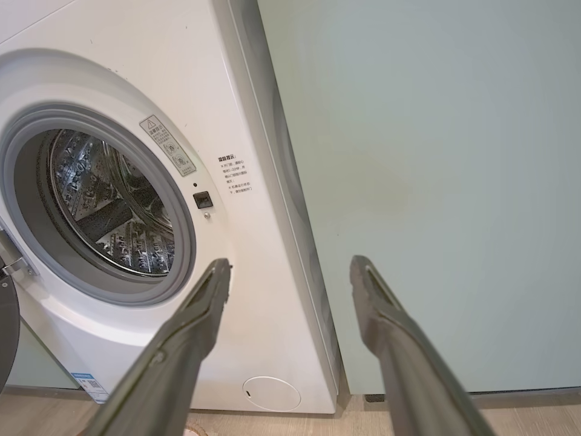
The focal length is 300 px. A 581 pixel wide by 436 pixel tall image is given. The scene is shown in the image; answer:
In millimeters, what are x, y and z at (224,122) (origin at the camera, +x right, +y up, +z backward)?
(-73, 105, -328)

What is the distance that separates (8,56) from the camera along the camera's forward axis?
0.342m

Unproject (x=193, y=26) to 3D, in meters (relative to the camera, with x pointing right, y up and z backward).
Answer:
(-0.096, 0.190, -0.290)

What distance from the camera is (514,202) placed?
0.330 meters

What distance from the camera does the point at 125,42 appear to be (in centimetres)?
30.7

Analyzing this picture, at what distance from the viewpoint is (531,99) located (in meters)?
0.283

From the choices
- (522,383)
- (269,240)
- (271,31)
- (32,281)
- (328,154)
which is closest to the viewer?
(271,31)

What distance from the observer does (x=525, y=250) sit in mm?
354

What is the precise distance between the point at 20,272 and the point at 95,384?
31.7 cm

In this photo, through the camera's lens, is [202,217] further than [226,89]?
Yes

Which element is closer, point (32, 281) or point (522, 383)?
point (522, 383)

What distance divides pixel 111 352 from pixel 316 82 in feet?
2.044

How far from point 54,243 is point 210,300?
59.6cm

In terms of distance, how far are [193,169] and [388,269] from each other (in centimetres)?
28.6

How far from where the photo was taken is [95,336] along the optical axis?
56.4cm

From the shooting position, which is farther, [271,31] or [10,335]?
[10,335]

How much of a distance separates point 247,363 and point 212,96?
436 millimetres

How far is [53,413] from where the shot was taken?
75.2 cm

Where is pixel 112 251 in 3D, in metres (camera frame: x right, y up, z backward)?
(-0.380, -0.073, -0.627)

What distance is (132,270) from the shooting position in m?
0.602

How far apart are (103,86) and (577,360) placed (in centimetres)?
74.7

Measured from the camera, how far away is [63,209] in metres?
0.557

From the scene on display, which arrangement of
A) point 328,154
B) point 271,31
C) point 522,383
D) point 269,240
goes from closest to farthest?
point 271,31 < point 328,154 < point 269,240 < point 522,383
